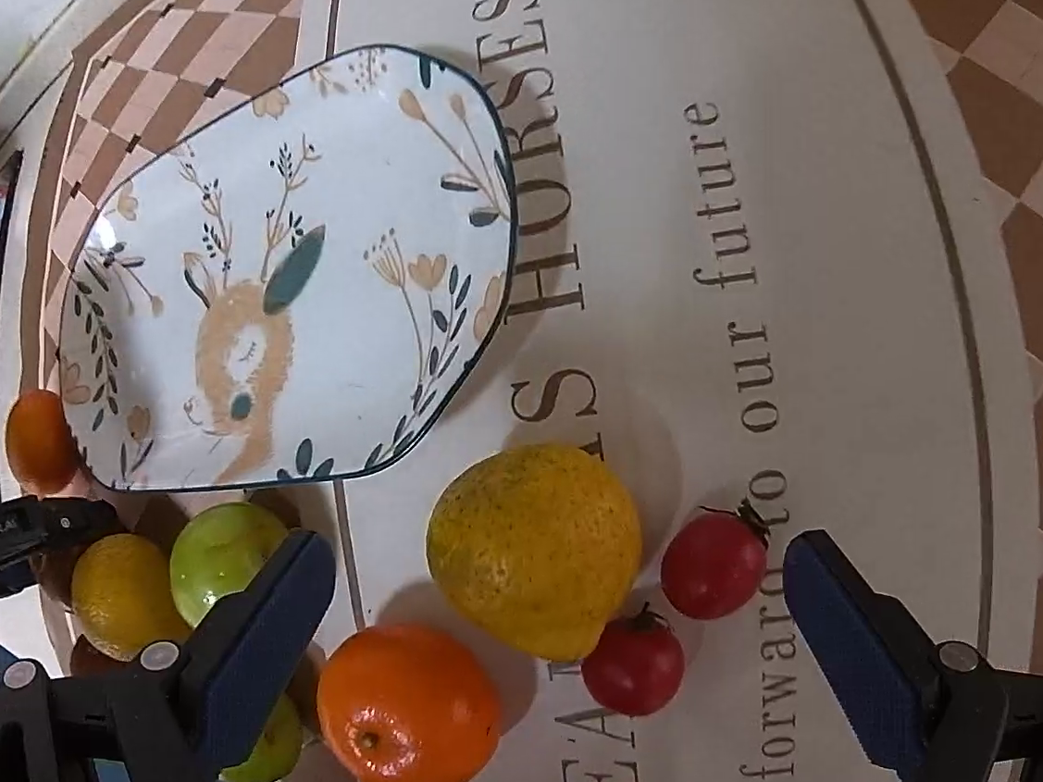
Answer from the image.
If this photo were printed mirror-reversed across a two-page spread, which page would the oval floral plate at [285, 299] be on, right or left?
right

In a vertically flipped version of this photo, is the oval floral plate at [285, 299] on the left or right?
left

